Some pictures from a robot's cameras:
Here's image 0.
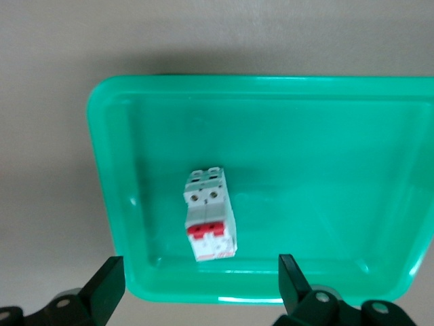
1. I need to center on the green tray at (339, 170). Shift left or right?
right
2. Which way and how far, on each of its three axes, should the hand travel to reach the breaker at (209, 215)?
right 0.2 in, up 0.4 in, forward 2.4 in
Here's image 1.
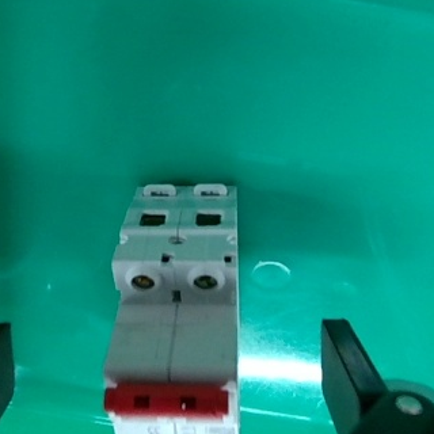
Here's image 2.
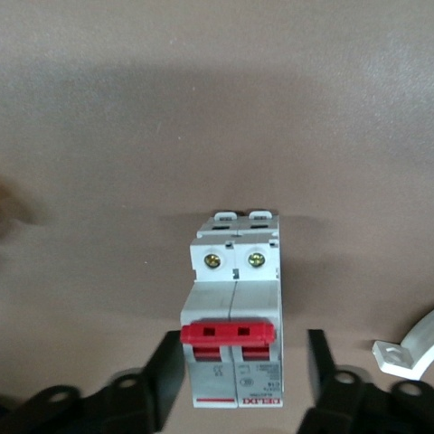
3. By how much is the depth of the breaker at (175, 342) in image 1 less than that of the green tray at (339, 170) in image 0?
5.0 in
